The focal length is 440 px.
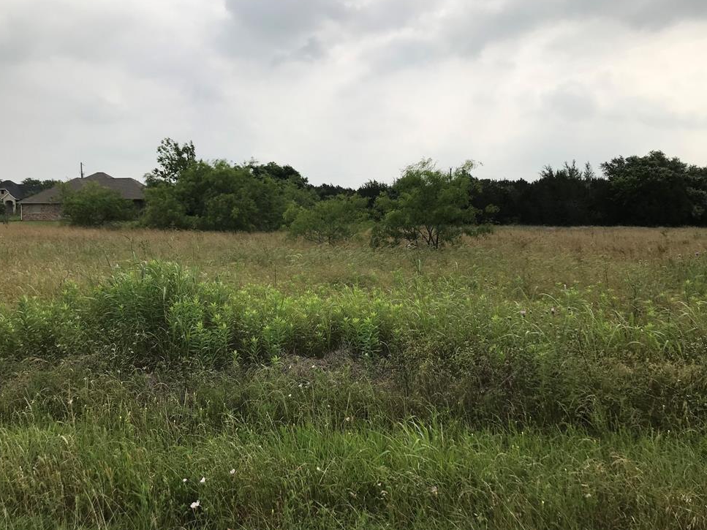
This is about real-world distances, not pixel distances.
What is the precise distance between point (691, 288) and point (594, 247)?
25.9 feet

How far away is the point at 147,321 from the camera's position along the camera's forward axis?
14.9ft

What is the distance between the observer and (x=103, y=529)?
7.74ft

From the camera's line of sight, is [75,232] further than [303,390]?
Yes

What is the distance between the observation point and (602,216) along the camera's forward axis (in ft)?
128

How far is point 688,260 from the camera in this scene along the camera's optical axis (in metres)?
8.90

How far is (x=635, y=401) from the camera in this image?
3.18m

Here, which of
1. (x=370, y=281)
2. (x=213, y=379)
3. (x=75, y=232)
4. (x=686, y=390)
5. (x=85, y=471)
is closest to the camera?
(x=85, y=471)

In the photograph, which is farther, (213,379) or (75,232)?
(75,232)

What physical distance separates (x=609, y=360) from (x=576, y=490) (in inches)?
58.9

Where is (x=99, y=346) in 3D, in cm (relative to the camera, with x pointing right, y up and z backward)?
(-244, -78, -428)

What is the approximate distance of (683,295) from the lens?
5.75m

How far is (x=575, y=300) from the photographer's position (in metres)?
5.53

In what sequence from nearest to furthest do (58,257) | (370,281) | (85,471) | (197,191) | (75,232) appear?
(85,471) < (370,281) < (58,257) < (75,232) < (197,191)

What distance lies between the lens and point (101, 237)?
1814 centimetres

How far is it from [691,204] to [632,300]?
39.7 m

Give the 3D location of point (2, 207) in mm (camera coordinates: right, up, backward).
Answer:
(-45847, 7564, -58119)

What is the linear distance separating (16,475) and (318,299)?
3324 mm

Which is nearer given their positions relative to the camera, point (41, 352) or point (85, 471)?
point (85, 471)

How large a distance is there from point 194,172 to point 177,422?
27.6 meters

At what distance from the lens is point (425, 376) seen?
141 inches

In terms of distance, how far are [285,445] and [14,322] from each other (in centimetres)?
361

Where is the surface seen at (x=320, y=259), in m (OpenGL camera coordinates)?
(-0.79, 0.13, -10.71)
